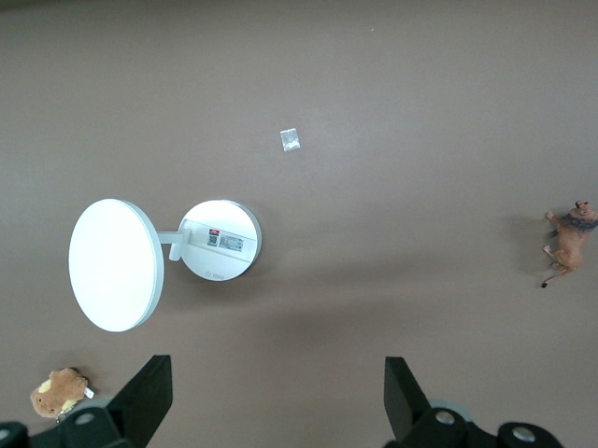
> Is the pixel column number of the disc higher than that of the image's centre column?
No.
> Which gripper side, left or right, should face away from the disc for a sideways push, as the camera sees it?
Right.
